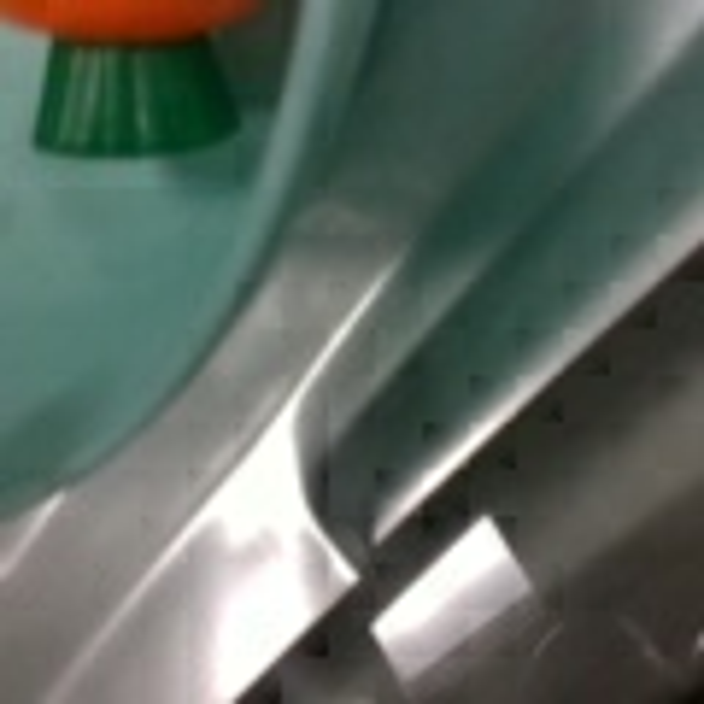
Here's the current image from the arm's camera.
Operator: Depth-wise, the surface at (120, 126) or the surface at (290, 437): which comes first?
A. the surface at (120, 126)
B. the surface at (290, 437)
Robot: A
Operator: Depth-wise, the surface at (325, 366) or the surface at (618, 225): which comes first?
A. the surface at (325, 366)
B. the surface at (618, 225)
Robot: B
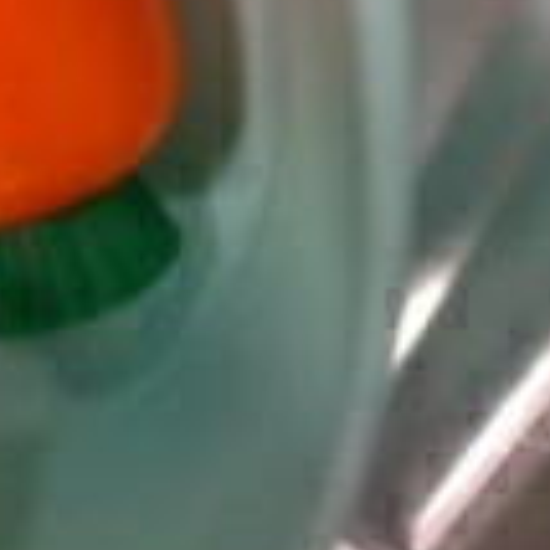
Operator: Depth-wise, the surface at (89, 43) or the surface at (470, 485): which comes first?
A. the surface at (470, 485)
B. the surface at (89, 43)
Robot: B
